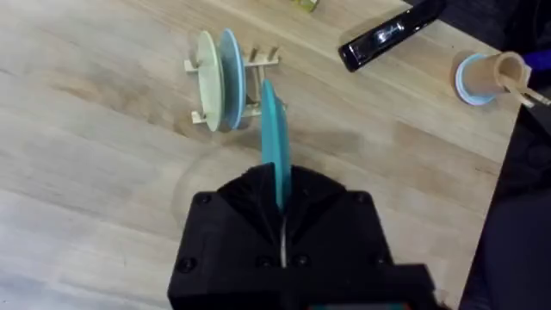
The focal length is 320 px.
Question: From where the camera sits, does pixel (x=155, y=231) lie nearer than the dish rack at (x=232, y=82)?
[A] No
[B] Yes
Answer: [A]

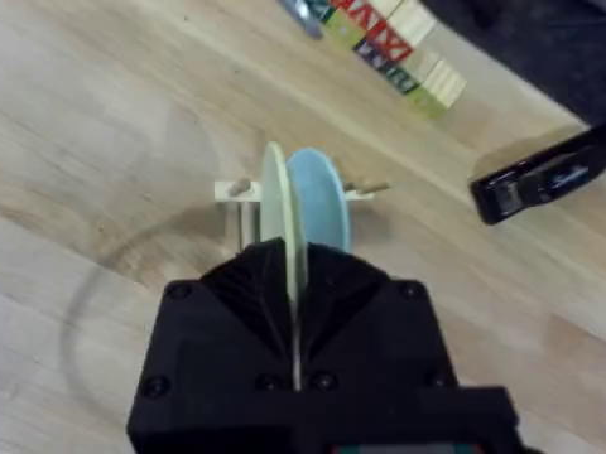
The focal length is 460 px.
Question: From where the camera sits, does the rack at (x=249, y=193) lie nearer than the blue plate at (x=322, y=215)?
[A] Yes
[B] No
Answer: [B]

